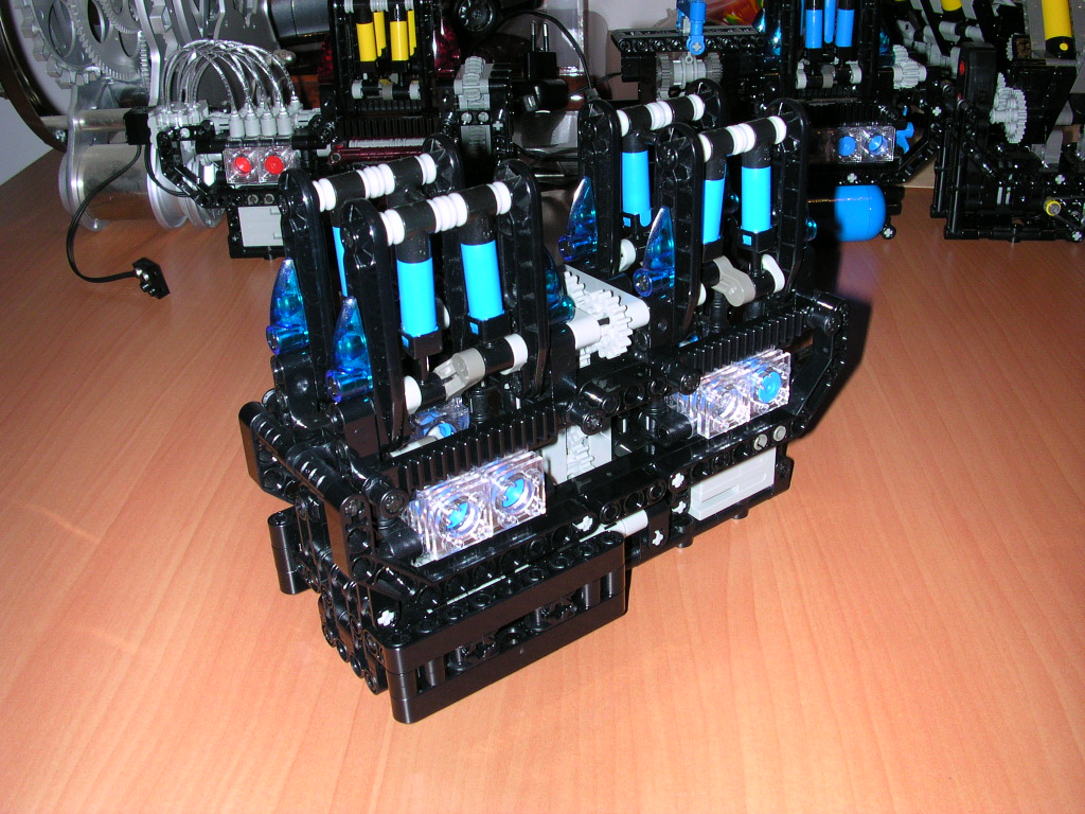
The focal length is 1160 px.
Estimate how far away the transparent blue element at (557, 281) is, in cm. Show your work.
Edges: (544, 246), (552, 324)
True size ≈ 1.9 cm
Size in the image = √((552 - 544)² + (324 - 246)²) = 78 px
Distance from the camera = focal length · true size / size in the image = 1160 · 1.9 / 78 = 28.3 cm
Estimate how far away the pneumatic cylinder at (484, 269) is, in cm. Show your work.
Edges: (475, 220), (487, 320)
True size ≈ 2.3 cm
Size in the image = √((487 - 475)² + (320 - 220)²) = 101 px
Distance from the camera = focal length · true size / size in the image = 1160 · 2.3 / 101 = 26.4 cm
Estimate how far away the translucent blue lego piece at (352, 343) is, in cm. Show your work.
Edges: (346, 297), (358, 396)
True size ≈ 2.2 cm
Size in the image = √((358 - 346)² + (396 - 297)²) = 100 px
Distance from the camera = focal length · true size / size in the image = 1160 · 2.2 / 100 = 25.5 cm
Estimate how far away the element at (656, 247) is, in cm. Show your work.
Edges: (659, 208), (657, 294)
True size ≈ 2.2 cm
Size in the image = √((659 - 657)² + (294 - 208)²) = 86 px
Distance from the camera = focal length · true size / size in the image = 1160 · 2.2 / 86 = 29.7 cm
